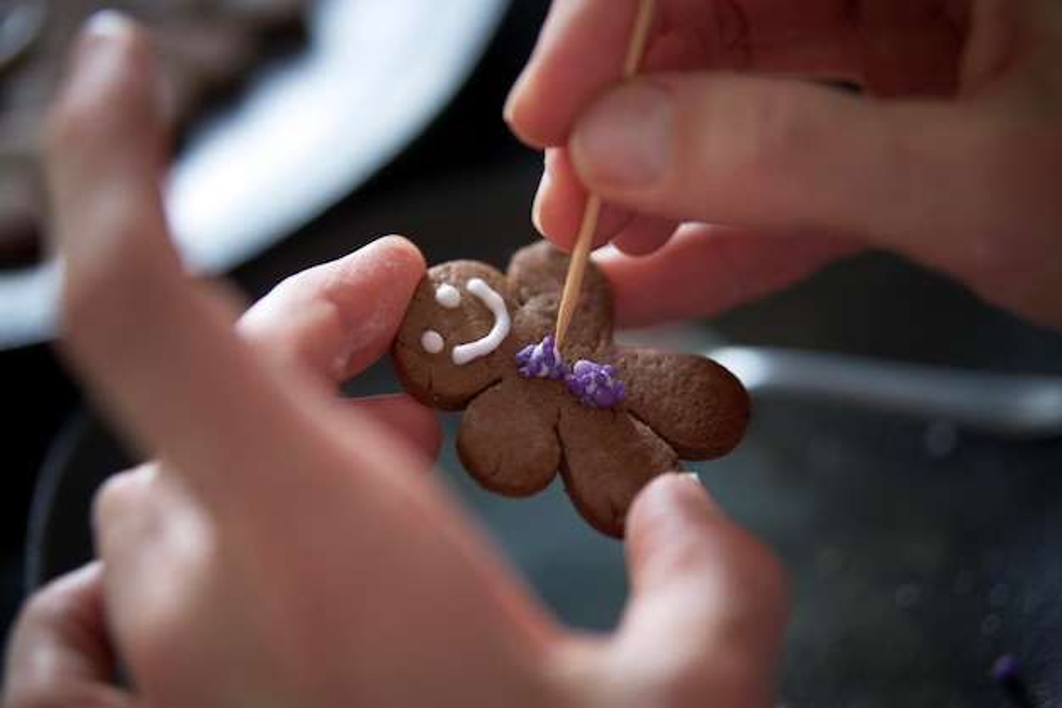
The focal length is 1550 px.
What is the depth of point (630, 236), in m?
0.243
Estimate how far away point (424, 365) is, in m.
0.221
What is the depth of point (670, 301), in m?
0.263
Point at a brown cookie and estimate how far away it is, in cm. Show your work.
Pixel: (560, 394)
Opposite edges: (408, 313), (720, 455)
Span in the image = √((720 - 408)² + (455 - 313)²) = 343 px
Actual span ≈ 4.9 cm
Distance = focal length · actual span / span in the image = 1550 · 4.9 / 343 = 22.1 cm
